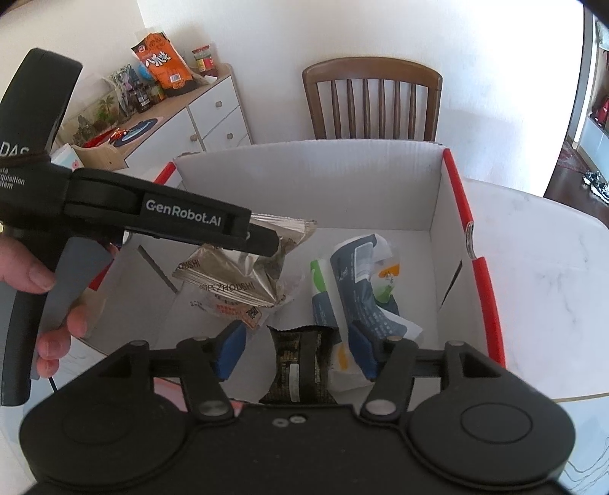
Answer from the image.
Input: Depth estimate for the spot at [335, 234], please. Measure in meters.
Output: 0.308
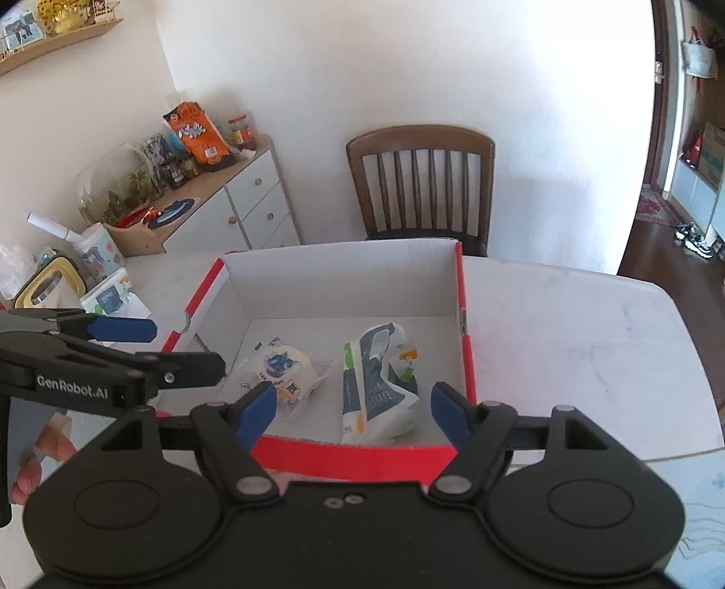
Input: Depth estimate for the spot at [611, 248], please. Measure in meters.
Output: 0.972
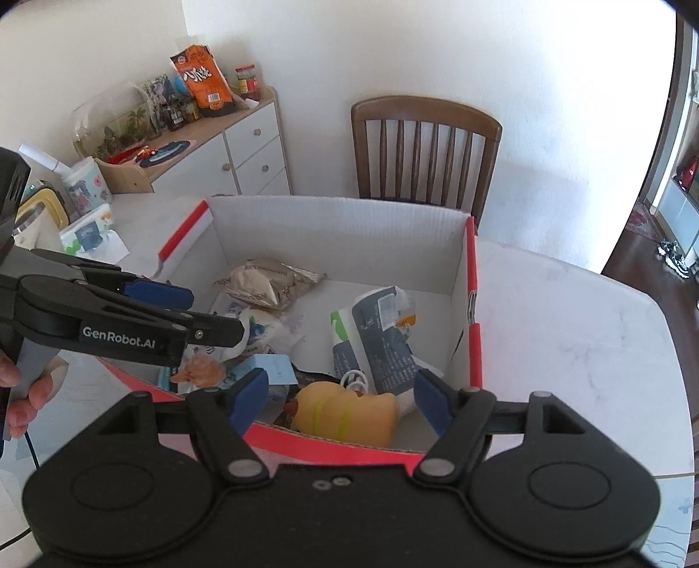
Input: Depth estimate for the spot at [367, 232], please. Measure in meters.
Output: 0.313
